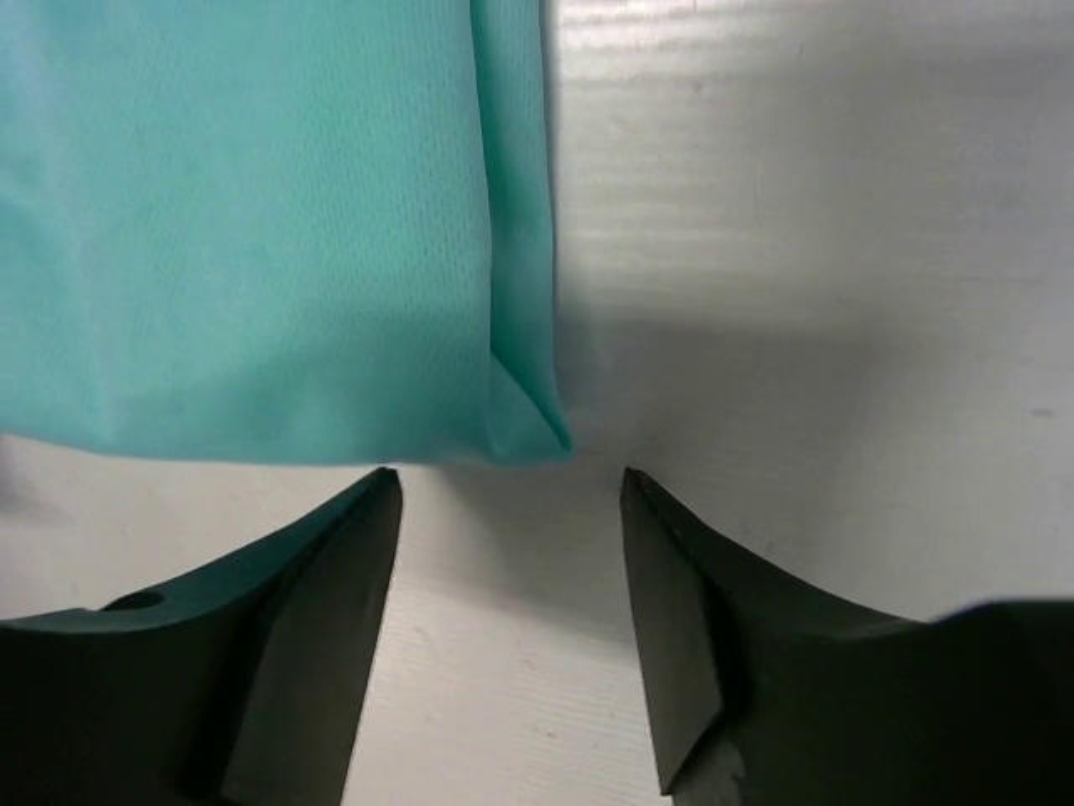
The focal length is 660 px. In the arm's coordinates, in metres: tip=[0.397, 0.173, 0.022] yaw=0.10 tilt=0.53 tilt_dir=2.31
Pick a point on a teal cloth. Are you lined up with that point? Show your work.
Teal cloth: pixel (277, 210)
Where the gripper would land: (521, 468)
Error right in the image: about -0.049 m
Error up in the image: about 0.058 m
Image right, in the arm's axes = (cos(yaw), sin(yaw)) = (cos(0.10), sin(0.10)) = (0.995, 0.100)
Image up, in the arm's axes = (-sin(yaw), cos(yaw)) = (-0.100, 0.995)
Move = error right * image right + error up * image up = -0.049 * (0.995, 0.100) + 0.058 * (-0.100, 0.995) = (-0.055, 0.053) m
New position = tip + move = (0.397, 0.173) + (-0.055, 0.053) = (0.342, 0.226) m
Length of the move = sqrt((-0.055)^2 + 0.053^2) = 0.076 m
Lined up (within 0.02 m)? 0.076 >= 0.02, so no
